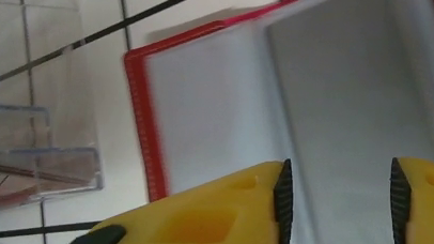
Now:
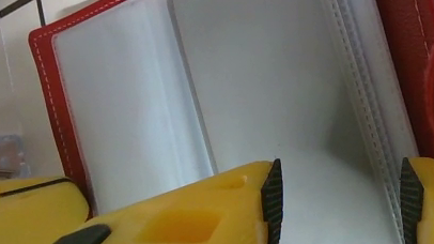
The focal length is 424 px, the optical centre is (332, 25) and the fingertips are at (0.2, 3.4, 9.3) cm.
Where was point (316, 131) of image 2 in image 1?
[397, 135]
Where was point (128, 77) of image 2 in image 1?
[221, 93]
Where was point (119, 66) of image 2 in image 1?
[212, 84]
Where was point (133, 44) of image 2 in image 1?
[227, 65]
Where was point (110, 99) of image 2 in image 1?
[201, 112]
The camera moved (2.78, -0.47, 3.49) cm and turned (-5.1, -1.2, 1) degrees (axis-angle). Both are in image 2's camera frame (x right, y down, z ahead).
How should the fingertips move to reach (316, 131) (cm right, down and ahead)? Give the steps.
Match in image 1: (397, 135)
Lens distortion: small
Without the rotation = (397, 135) rotated by (5.1, 1.2, -1) degrees = (406, 95)
Shift in x = 406 - 316 = 90 px
Pixels from centre = 406 - 332 = 74 px
Depth = (focal length · move right - pixels from centre · move ahead) / shift = (424 · 2.78 - 74 · 3.49) / 90 = (1178.72 - 258.26) / 90 = 920.46 / 90 = 10.2 cm
Right of the camera = (x - centre x) · depth / focal length = (316 - 332) · 10.2 / 424 = -0.4 cm
Down from the camera = (y - centre y) · depth / focal length = (131 - 25) · 10.2 / 424 = 2.5 cm
From the fingertips = (right, down, depth) - fingertips = (-0.4, 2.5, 10.2) - (0.2, 3.4, 9.3) = (-0.6, -0.9, 0.9) cm
Between the fingers? maybe
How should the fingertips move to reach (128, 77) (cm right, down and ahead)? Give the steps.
Match in image 1: (221, 93)
Lens distortion: small
Without the rotation = (221, 93) rotated by (5.1, 1.2, -1) degrees = (232, 56)
Shift in x = 232 - 128 = 104 px
Pixels from centre = 232 - 332 = -100 px
Depth = (focal length · move right - pixels from centre · move ahead) / shift = (424 · 2.78 - (-100) · 3.49) / 104 = (1178.72 - (-349)) / 104 = 1527.72 / 104 = 14.7 cm
Right of the camera = (x - centre x) · depth / focal length = (128 - 332) · 14.7 / 424 = -7.1 cm
Down from the camera = (y - centre y) · depth / focal length = (77 - 25) · 14.7 / 424 = 1.8 cm
From the fingertips = (right, down, depth) - fingertips = (-7.1, 1.8, 14.7) - (0.2, 3.4, 9.3) = (-7.3, -1.6, 5.4) cm
Between the fingers? no
